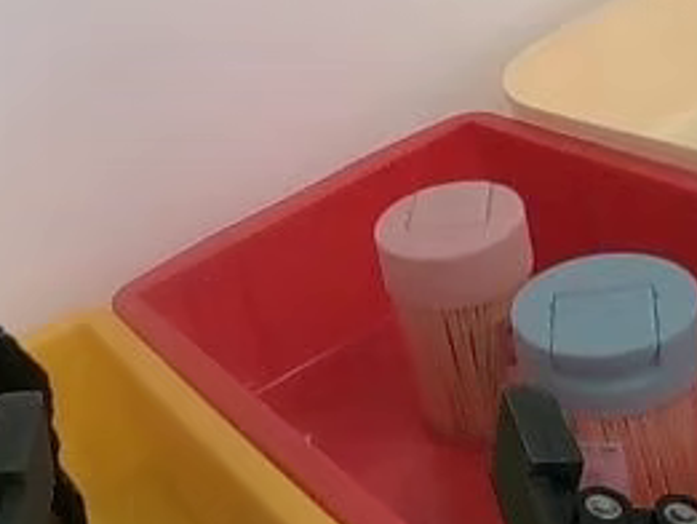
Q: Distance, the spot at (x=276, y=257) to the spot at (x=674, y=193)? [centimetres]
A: 14.5 cm
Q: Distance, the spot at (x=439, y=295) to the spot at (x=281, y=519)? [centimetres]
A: 9.8 cm
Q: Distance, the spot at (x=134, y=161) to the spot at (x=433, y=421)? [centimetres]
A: 17.0 cm
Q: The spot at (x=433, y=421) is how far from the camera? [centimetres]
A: 36.7 cm
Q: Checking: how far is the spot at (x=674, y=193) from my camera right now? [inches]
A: 13.9 in
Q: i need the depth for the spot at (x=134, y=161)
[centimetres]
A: 44.0 cm
